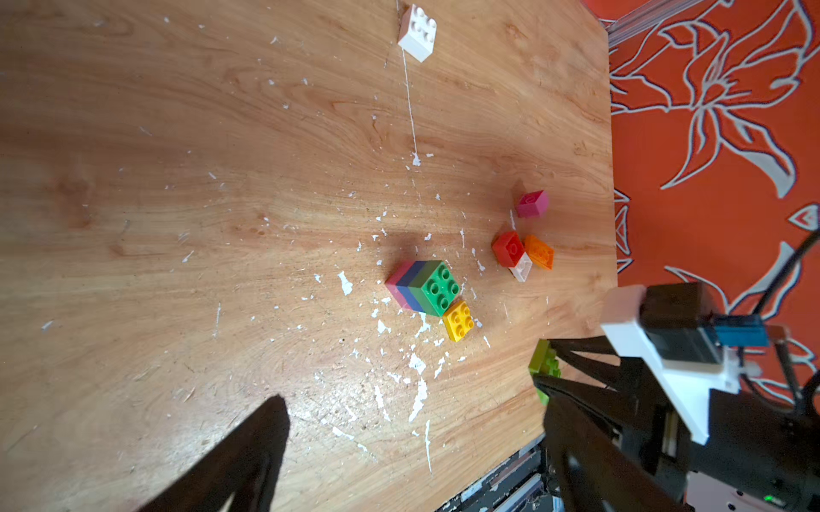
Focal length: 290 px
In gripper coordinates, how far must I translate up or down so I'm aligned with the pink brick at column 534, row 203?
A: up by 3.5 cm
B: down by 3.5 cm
B
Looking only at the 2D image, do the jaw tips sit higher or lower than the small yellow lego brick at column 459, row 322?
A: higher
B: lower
B
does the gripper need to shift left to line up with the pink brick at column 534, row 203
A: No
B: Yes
A
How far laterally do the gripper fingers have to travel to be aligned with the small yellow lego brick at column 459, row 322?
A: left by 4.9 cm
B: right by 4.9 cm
B
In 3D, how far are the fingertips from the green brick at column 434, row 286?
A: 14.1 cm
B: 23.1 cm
A
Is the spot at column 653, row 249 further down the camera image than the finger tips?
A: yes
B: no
B
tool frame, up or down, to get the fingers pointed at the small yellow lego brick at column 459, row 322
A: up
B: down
B
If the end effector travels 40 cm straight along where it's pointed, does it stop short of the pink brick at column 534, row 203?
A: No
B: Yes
A
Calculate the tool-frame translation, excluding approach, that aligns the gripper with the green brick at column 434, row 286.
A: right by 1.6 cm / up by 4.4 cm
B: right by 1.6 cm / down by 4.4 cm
B
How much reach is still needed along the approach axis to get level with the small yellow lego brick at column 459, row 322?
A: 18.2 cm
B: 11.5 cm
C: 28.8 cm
A
